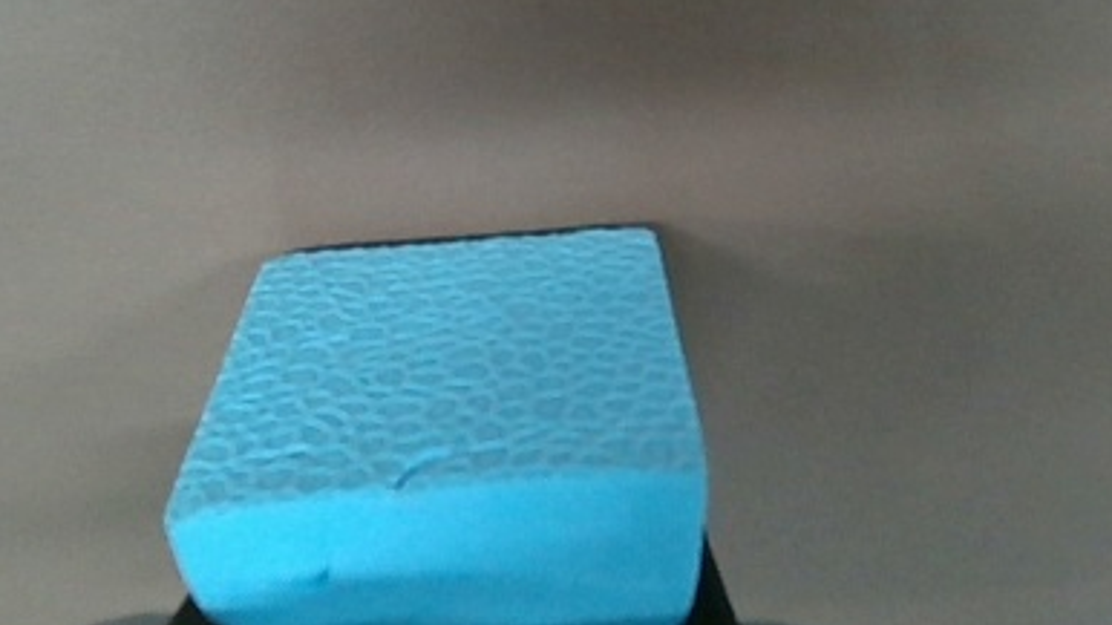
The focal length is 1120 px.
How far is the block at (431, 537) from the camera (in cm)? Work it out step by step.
Physical size ~ 5.5 cm
Endpoints: (171, 537), (701, 537)
Apparent size = 701 - 171 = 530 px
Depth = focal length * physical size / apparent size = 1120 * 5.5 / 530 = 11.6 cm
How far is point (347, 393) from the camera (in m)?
0.13
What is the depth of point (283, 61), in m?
0.17
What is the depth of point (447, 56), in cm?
16.8
